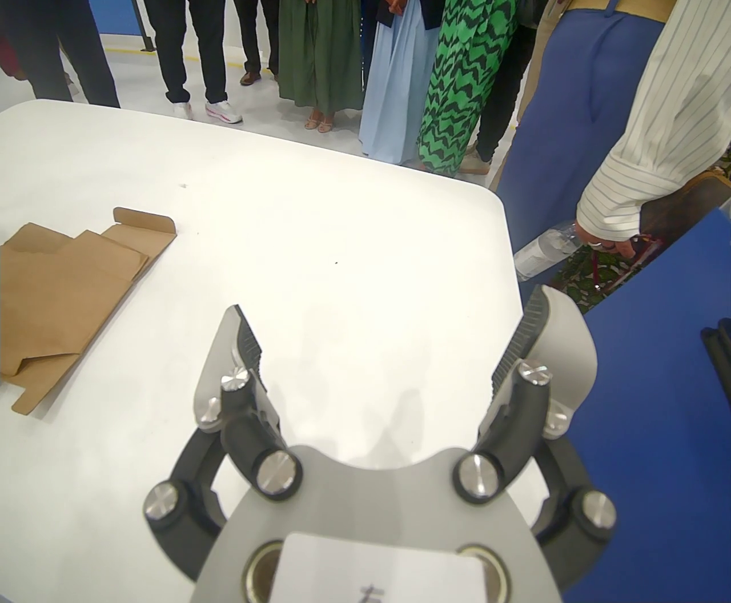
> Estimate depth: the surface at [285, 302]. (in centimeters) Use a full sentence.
The surface at [285, 302] lies at roughly 28.2 centimeters from the camera.
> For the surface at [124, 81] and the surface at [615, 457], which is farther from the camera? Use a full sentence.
In this photo, of the surface at [124, 81] and the surface at [615, 457], the more distant one is the surface at [124, 81].
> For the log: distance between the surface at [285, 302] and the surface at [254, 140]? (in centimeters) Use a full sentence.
As the crow flies, the surface at [285, 302] to the surface at [254, 140] is 35.4 centimeters.
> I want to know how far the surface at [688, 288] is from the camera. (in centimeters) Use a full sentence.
The surface at [688, 288] sits 27.8 centimeters from the camera.
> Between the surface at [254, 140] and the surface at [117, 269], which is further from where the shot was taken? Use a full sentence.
Of the pair the surface at [117, 269] and the surface at [254, 140], the one farther out is the surface at [254, 140].
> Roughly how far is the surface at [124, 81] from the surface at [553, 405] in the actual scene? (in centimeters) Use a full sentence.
A string stretched from the surface at [124, 81] to the surface at [553, 405] would measure 342.4 centimeters.
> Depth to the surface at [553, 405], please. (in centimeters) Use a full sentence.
The range from the camera to the surface at [553, 405] is 8.1 centimeters.
